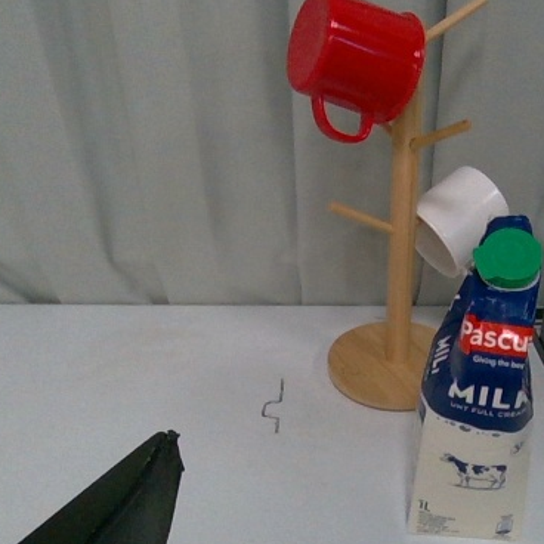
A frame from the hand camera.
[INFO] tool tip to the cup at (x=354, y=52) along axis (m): 0.314
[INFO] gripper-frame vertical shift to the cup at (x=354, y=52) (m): 0.028 up
